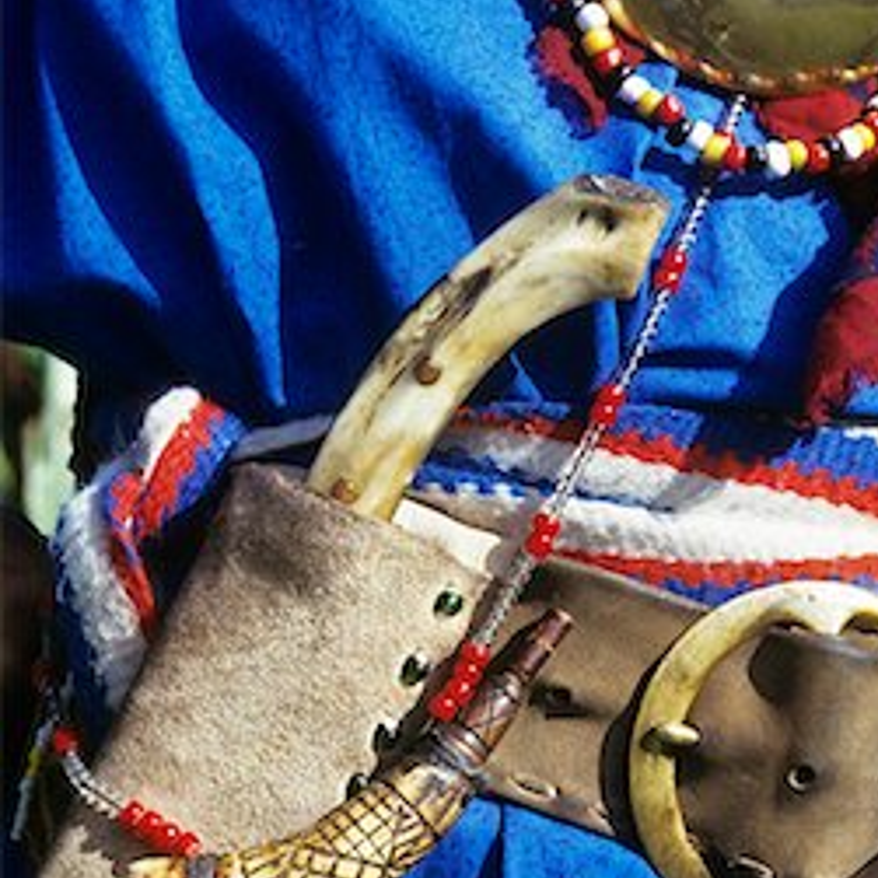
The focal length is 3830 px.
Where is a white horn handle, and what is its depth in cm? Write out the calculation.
Location: (484, 330)
Opposite edges: (316, 491), (638, 187)
Size in the image = sqrt((638 - 316)^2 + (491 - 187)^2) = 443 px
True size ≈ 13.8 cm
Distance from the camera = focal length * true size / size in the image = 3830 * 13.8 / 443 = 119.3 cm
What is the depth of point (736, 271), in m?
1.227
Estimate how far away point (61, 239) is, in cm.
124.8
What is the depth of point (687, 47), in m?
1.232
